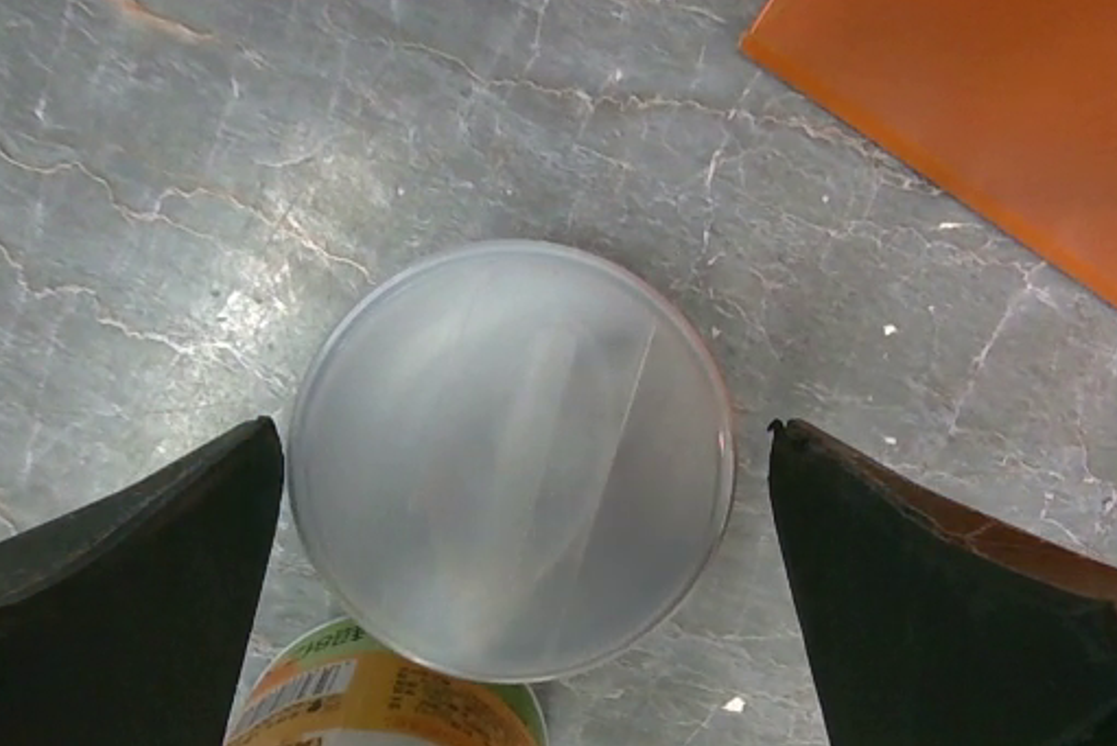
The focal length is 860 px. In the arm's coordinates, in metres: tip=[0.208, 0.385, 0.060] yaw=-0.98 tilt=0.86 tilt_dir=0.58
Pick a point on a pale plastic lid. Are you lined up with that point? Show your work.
Pale plastic lid: at (512, 460)
Where the gripper would land if it went straight down: (522, 451)
Offset right in the picture ≈ -0.002 m
Offset up in the picture ≈ 0.003 m
Picture right, in the arm's axes = (cos(yaw), sin(yaw)) = (cos(-0.98), sin(-0.98)) = (0.557, -0.830)
Picture up, in the arm's axes = (-sin(yaw), cos(yaw)) = (0.830, 0.557)
Move = offset right * picture right + offset up * picture up = -0.002 * (0.557, -0.830) + 0.003 * (0.830, 0.557) = (0.001, 0.003) m
New position = tip + move = (0.208, 0.385) + (0.001, 0.003) = (0.209, 0.388) m
Length of the move = sqrt(0.001^2 + 0.003^2) = 0.003 m
Lined up (within 0.02 m)? 0.003 < 0.02, so yes
